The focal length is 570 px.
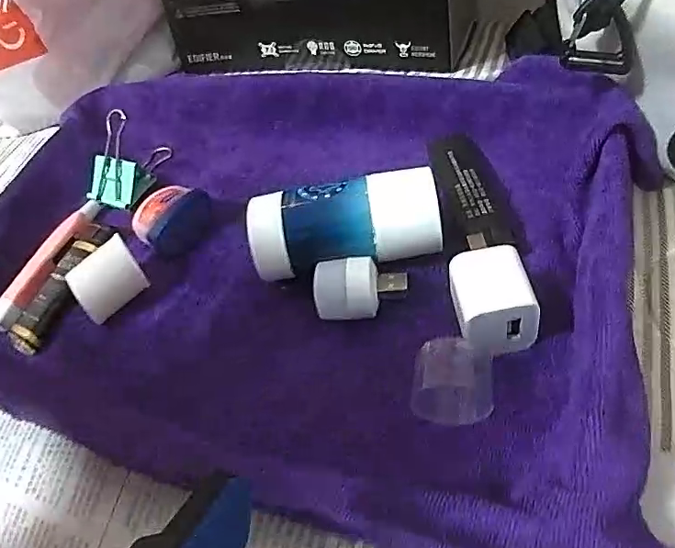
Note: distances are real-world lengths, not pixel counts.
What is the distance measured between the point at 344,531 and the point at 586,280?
0.119 meters

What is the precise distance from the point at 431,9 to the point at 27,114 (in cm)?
32.5

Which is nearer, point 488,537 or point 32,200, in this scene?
point 488,537

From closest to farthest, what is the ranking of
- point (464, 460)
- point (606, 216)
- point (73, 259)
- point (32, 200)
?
point (464, 460), point (606, 216), point (73, 259), point (32, 200)

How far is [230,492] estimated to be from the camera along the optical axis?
0.106m

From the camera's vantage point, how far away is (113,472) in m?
0.203

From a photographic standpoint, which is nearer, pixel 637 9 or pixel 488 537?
pixel 488 537

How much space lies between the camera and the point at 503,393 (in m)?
0.186

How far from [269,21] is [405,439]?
0.295 m

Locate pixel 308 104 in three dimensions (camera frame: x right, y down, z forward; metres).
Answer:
(-0.019, -0.092, 0.298)

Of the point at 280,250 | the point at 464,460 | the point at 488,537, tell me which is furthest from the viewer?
the point at 280,250

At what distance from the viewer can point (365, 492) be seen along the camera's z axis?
140 millimetres

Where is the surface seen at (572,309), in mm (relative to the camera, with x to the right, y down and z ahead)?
(89, 13, 201)

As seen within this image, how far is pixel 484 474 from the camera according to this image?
168 mm

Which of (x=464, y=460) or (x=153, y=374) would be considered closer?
(x=464, y=460)

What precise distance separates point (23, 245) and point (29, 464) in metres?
0.138

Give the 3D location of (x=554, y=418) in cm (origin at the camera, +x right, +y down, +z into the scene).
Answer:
(7.2, 4.8, 17.4)

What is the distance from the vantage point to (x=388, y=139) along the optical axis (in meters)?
0.286

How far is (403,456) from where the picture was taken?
17.9 cm

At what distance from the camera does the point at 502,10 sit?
1.261ft

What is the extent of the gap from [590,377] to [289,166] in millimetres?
196

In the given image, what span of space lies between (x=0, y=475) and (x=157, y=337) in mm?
103

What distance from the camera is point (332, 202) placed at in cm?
21.7
